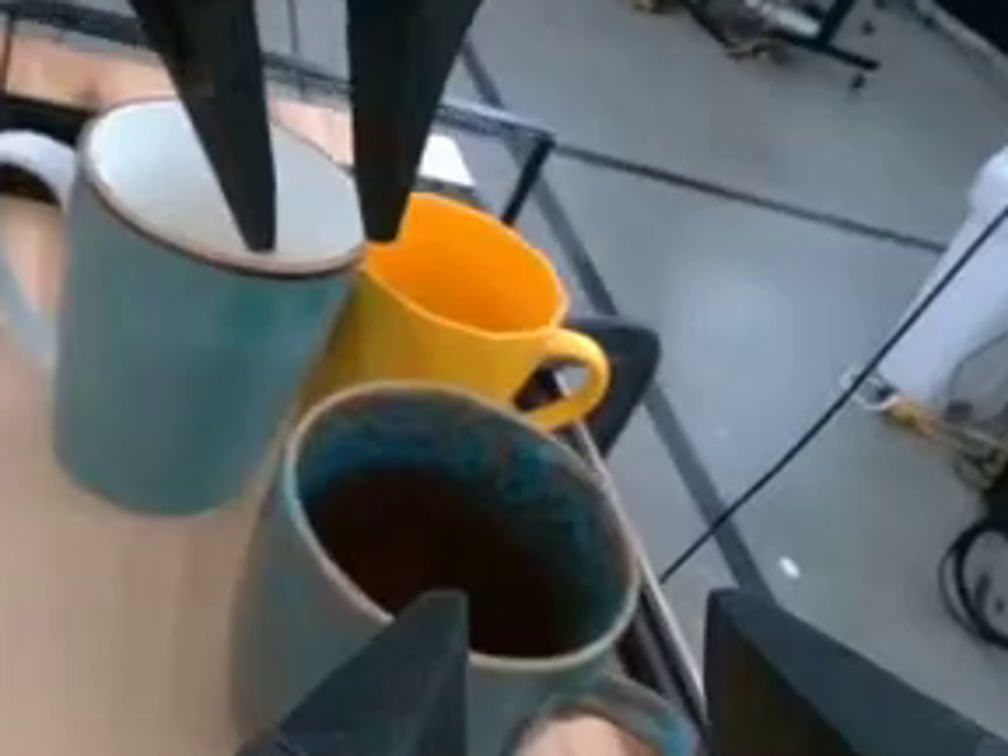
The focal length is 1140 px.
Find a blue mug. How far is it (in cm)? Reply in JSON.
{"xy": [187, 337], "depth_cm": 34.7}
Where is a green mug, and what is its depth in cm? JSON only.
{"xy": [435, 498], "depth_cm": 35.2}
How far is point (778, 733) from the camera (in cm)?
8.5
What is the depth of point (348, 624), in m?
0.266
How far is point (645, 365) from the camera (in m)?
0.660
